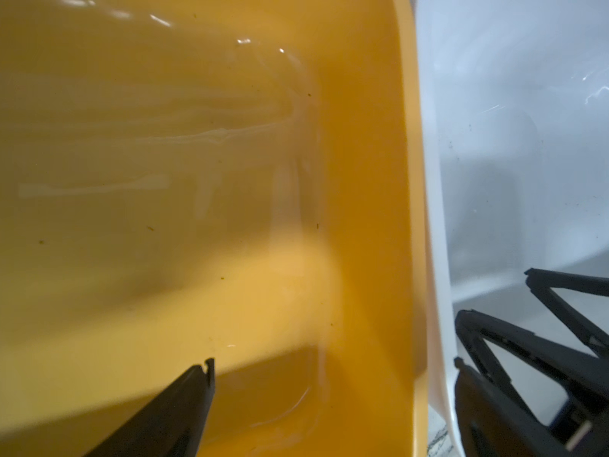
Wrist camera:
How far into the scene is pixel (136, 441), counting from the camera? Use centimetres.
6.4 cm
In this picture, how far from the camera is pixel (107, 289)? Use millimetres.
126 mm
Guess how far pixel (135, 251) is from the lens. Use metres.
0.128 m
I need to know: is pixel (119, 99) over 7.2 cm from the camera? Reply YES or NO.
YES
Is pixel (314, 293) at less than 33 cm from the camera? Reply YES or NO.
YES
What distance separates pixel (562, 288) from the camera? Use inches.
6.3 in
